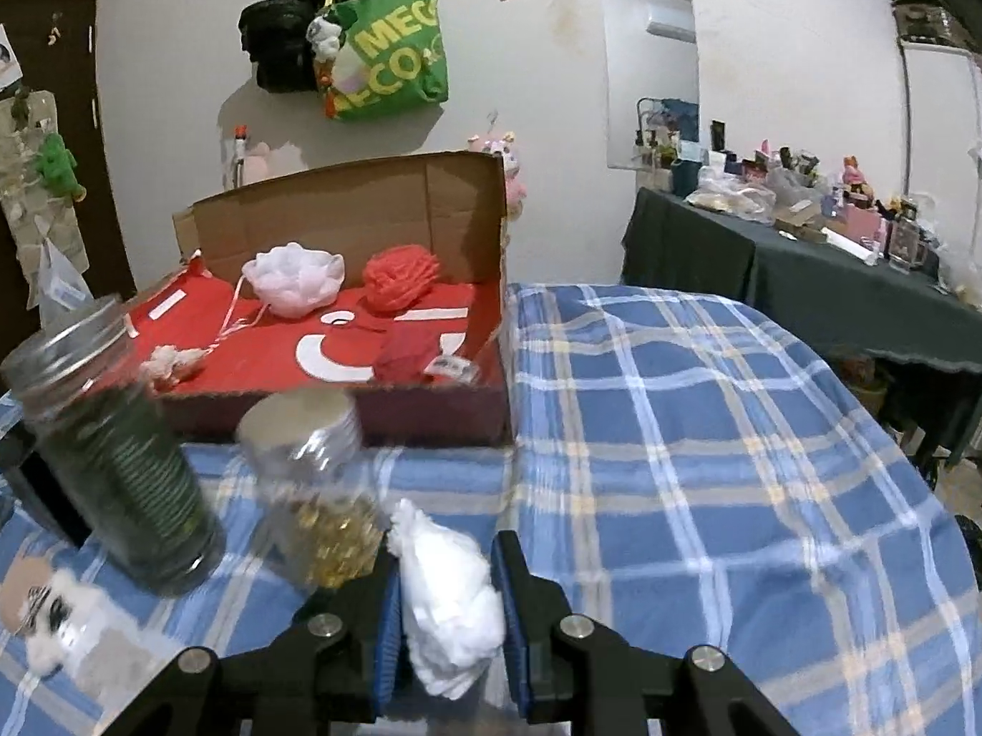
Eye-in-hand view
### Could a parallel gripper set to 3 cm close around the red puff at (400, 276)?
no

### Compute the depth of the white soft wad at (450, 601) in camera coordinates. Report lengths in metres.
roughly 0.091 m

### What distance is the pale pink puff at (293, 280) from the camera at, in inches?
roughly 14.4 in

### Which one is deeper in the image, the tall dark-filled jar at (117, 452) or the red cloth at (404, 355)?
the red cloth

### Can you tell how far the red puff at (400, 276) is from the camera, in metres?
roughly 0.368 m

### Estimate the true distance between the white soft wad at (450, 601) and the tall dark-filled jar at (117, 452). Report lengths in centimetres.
roughly 12.9 cm

